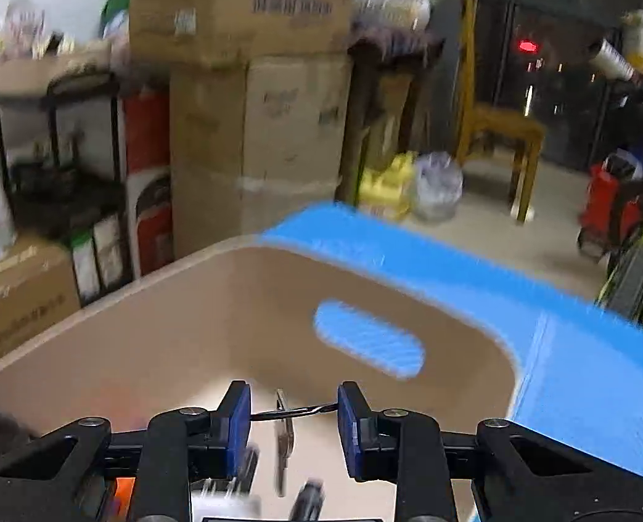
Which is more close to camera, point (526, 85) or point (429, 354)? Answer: point (429, 354)
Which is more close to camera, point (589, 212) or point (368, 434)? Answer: point (368, 434)
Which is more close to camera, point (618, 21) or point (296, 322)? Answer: point (296, 322)
